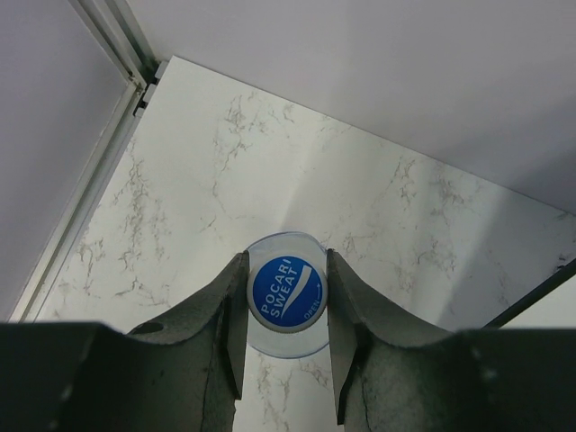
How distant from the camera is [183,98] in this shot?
36.1 cm

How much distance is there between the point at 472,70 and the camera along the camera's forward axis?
0.236 m

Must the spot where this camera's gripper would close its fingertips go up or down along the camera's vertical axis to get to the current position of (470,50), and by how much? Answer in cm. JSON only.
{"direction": "up", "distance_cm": 12.4}

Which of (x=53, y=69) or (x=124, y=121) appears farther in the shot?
(x=124, y=121)

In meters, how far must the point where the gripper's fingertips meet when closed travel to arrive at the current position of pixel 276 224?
0.200

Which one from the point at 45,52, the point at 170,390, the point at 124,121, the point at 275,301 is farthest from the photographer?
the point at 124,121

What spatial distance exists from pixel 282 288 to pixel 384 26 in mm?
194

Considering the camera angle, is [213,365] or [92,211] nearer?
[213,365]

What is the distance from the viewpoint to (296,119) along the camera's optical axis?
14.44 inches

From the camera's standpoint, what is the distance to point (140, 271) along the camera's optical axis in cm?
33.2

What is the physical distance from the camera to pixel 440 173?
36.9 cm

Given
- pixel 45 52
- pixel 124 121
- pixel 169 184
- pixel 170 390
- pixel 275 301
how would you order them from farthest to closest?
pixel 124 121
pixel 169 184
pixel 45 52
pixel 275 301
pixel 170 390

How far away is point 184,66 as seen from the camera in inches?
14.45

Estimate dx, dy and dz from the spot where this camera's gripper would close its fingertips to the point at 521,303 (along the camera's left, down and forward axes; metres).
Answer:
(-0.155, 0.040, 0.086)

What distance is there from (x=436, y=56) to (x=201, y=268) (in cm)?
26.3

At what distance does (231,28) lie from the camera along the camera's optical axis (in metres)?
0.290

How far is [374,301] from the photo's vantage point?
0.301ft

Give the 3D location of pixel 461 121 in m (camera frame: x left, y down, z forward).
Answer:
(-0.142, -0.080, 0.295)

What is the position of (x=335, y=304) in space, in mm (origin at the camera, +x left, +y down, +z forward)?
(-14, 29, 119)

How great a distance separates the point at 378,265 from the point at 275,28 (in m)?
0.231

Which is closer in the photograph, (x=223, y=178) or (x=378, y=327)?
(x=378, y=327)

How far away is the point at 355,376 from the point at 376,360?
2.5cm

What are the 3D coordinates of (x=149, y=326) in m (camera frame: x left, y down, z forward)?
(0.031, 0.024, 0.076)

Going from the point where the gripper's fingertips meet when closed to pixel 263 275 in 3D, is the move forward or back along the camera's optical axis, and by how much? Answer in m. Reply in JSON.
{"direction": "back", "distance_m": 0.025}

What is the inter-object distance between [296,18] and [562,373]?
0.271 meters

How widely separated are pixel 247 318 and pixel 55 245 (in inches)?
13.00

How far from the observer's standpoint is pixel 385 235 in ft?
1.162
